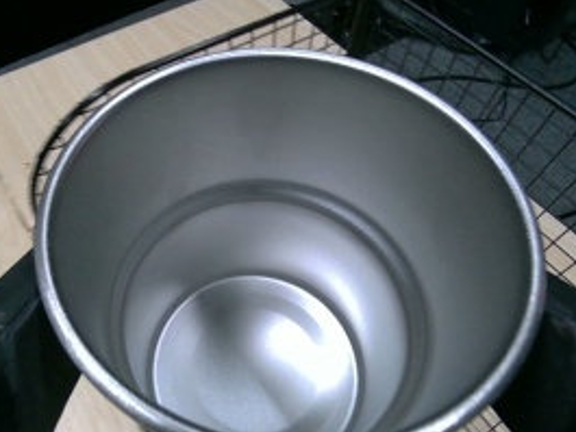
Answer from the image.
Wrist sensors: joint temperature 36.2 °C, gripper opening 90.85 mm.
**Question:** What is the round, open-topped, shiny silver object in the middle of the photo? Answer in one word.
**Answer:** Cup

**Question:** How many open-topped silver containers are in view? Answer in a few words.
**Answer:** Just one

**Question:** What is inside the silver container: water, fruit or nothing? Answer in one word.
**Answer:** Nothing

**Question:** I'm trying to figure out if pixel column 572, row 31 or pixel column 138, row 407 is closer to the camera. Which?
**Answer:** Pixel column 138, row 407

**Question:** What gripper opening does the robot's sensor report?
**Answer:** The gripper opening is reported as 90.85 mm.

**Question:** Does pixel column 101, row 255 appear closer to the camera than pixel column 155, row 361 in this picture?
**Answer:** Yes

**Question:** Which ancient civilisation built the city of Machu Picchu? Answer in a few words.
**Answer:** The Inca

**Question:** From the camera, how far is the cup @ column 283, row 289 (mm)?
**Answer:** Roughly 126 mm

